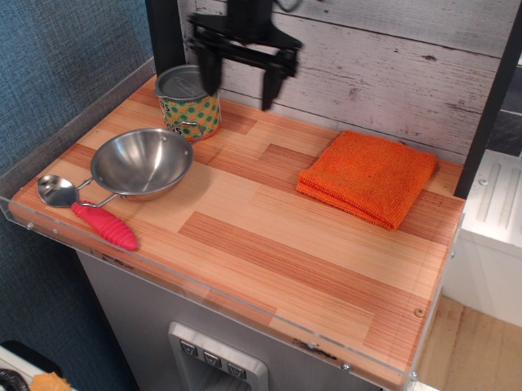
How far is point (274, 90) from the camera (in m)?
0.438
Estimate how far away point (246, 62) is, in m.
0.439
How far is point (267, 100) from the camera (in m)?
0.450
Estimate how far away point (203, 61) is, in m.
0.443
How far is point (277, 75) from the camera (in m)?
0.426
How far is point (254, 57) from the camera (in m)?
0.433
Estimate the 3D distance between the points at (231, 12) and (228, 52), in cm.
4.1
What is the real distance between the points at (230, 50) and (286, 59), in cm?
5.1
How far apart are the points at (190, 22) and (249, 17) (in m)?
0.060
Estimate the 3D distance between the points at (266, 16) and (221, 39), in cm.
5.1
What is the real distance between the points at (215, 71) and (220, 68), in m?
0.012
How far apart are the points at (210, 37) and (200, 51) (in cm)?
1.5
